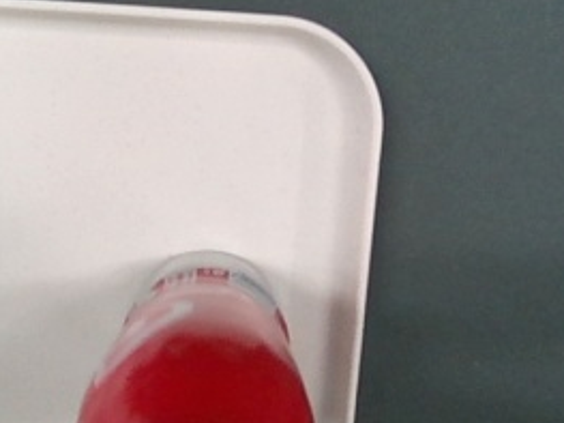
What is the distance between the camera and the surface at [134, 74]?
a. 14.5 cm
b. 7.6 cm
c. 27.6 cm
c
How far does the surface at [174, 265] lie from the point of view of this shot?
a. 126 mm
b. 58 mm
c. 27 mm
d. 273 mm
d
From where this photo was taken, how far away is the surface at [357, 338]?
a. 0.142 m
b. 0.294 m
b
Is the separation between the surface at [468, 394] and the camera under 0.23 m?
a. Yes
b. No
b
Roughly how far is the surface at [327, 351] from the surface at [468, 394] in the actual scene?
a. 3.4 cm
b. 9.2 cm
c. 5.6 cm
c
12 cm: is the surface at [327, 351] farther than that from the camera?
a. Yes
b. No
a
